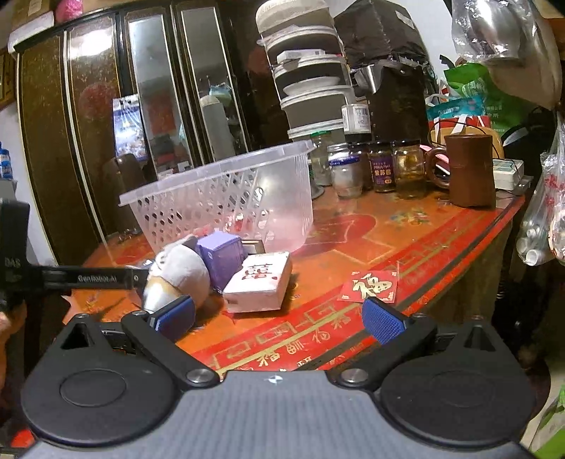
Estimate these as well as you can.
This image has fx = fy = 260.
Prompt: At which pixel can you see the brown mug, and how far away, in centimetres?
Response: (470, 169), 30.2 cm

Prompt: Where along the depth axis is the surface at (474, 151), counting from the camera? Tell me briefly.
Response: Its depth is about 28.8 cm.

